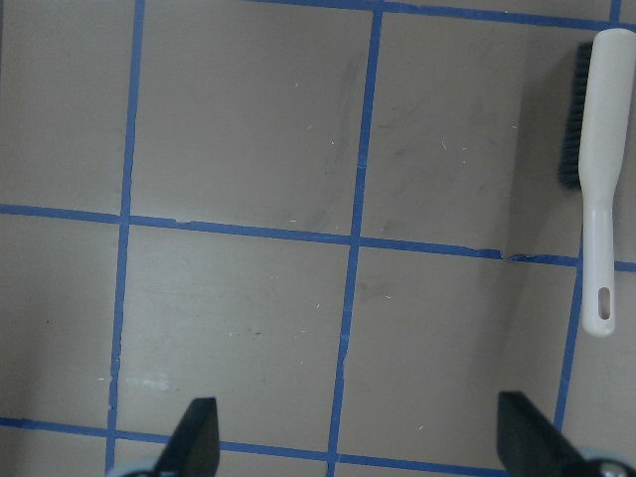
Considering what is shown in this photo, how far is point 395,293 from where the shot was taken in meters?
0.487

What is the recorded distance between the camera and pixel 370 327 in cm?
49.1

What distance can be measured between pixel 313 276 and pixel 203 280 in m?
0.118

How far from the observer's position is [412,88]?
46.9 cm

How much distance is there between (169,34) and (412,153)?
278 millimetres

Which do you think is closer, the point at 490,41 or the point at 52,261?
the point at 490,41

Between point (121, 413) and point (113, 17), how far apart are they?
0.423 metres

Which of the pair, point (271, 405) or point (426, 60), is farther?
point (271, 405)

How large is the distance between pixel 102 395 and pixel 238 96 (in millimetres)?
356

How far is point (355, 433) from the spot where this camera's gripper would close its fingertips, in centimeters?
37.5

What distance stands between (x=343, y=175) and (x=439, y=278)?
0.148m

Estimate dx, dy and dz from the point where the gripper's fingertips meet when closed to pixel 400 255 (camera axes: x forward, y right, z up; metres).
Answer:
(0.323, 0.073, 0.041)

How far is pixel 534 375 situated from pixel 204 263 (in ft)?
1.216

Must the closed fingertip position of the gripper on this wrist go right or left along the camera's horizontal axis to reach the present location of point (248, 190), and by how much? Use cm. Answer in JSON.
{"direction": "left", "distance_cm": 8.6}

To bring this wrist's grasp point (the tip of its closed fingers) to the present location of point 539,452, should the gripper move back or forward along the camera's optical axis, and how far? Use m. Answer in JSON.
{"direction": "back", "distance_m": 0.043}

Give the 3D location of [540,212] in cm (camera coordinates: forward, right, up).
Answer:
(47.5, 22.8, 2.9)

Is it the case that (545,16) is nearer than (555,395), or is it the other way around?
(545,16)

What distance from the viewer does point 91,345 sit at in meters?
0.503

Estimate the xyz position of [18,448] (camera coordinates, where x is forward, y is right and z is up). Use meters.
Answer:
(0.516, -0.339, -0.235)

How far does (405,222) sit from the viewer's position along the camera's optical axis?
1.577ft

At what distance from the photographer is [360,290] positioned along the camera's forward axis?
1.602 ft

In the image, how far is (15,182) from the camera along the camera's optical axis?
0.490 m

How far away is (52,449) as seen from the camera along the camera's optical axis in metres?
0.515

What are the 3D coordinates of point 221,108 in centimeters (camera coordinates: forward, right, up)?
(47.7, -10.2, 13.6)

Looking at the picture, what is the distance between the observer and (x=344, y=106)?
47.3 centimetres
